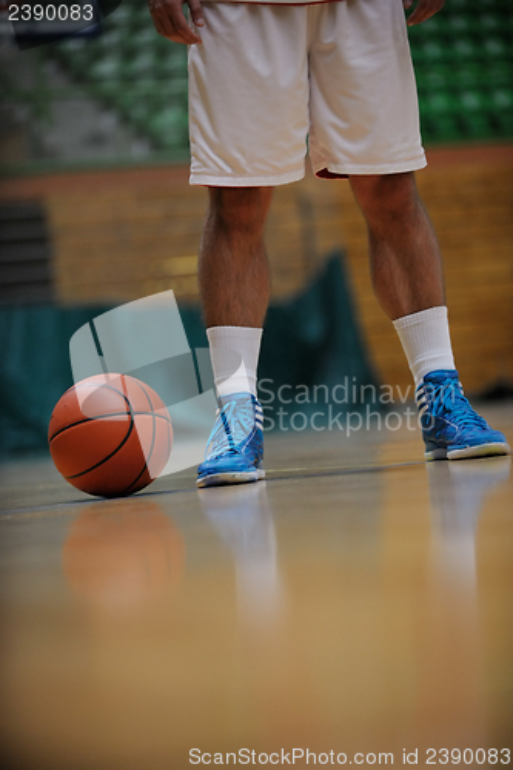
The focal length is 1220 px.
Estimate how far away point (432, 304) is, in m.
2.617
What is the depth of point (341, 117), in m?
2.540
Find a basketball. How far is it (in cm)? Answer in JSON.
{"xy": [110, 435], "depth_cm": 231.0}
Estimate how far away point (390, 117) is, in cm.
253.2
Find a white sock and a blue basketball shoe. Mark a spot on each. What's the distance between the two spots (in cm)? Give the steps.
White sock: pixel (425, 341), depth ≈ 259.4 cm
Blue basketball shoe: pixel (453, 421), depth ≈ 244.9 cm
Offset in the image plane ≈ 16.9 cm
Depth offset = 259.4 - 244.9 = 14.5 cm
Total distance = √(offset in the image plane² + depth offset²) = √(16.9² + 14.5²) = 22.3 cm
